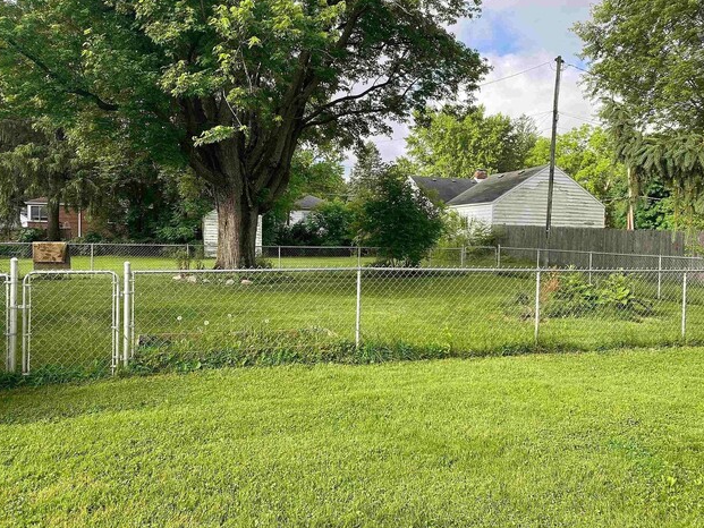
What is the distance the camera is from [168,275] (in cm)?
1455

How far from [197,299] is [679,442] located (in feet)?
27.2

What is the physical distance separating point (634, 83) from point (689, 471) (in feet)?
59.9

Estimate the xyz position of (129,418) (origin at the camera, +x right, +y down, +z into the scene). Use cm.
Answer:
(-168, 117, 372)

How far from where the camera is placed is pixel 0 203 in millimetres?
25481

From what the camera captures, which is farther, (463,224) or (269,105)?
(463,224)

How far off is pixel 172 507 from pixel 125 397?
1.93 m

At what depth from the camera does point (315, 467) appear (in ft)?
9.88

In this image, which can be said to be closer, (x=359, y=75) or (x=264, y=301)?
(x=264, y=301)

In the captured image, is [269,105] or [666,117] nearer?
[269,105]

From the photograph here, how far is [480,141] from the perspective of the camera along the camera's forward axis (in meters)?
46.3

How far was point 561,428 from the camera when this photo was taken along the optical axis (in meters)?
3.65

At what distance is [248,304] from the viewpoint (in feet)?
31.0

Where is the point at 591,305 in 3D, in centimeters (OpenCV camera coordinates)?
(410, 71, 841)

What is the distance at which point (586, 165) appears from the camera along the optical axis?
124ft

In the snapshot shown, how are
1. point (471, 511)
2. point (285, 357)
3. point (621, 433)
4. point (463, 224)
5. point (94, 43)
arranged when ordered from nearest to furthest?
point (471, 511) < point (621, 433) < point (285, 357) < point (94, 43) < point (463, 224)

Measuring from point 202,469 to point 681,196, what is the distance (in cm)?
879

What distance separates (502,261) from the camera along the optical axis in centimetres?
2109

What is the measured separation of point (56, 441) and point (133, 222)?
2651 cm

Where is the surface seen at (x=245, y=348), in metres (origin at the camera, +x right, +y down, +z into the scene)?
(-1.18, 0.93, 5.45)

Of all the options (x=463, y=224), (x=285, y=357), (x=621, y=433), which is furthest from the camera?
(x=463, y=224)

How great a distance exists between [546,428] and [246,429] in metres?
2.21

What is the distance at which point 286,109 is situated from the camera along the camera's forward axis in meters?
13.3
